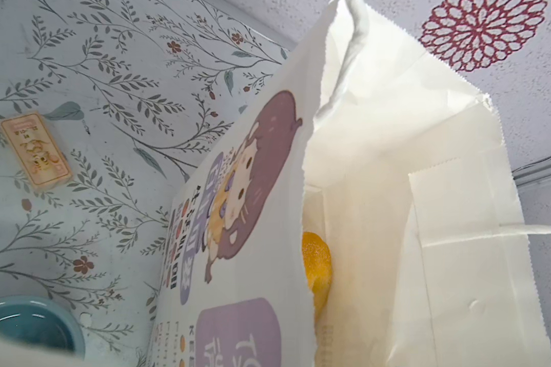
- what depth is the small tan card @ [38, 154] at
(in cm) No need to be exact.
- Roughly 29 centimeters.
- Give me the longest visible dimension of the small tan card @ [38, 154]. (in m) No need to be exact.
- Looks like 0.06 meters.
